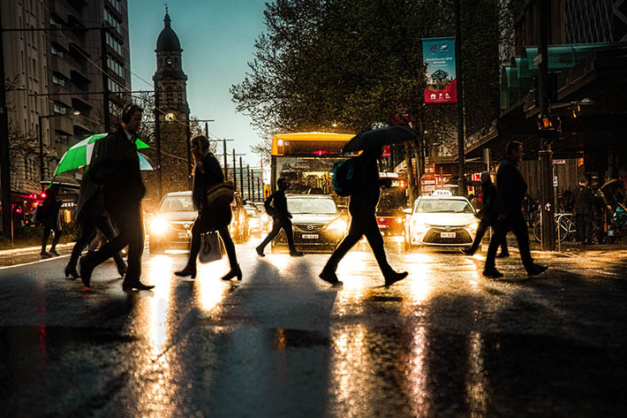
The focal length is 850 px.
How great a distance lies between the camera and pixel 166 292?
9.24 meters

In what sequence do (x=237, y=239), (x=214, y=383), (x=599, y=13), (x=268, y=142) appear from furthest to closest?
(x=268, y=142), (x=599, y=13), (x=237, y=239), (x=214, y=383)

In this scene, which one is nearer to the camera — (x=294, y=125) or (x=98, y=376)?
(x=98, y=376)

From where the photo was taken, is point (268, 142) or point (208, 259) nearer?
point (208, 259)

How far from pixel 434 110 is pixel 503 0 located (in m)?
7.63

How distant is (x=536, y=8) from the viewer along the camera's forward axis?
51.0m

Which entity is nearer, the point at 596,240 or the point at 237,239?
the point at 596,240

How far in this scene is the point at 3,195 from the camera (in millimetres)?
26373

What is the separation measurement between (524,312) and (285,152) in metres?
19.2

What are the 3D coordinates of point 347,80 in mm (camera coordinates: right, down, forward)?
(1520, -5724, 37999)

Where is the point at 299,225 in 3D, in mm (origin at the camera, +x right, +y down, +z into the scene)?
(-328, 403, 20413)

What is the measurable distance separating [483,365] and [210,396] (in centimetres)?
172

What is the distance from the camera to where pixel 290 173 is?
26236mm

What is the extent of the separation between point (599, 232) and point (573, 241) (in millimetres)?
1678

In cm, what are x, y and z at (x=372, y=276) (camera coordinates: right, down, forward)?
(81, 93, 1177)

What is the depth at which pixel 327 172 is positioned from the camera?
26.0m

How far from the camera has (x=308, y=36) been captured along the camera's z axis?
4179 centimetres

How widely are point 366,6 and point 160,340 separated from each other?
109 ft

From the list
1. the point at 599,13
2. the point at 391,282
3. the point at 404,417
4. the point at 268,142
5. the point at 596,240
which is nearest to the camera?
the point at 404,417

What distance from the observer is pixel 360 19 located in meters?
37.8

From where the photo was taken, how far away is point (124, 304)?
8.16 meters

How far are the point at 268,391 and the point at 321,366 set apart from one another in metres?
0.73

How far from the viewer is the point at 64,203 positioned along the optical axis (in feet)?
167
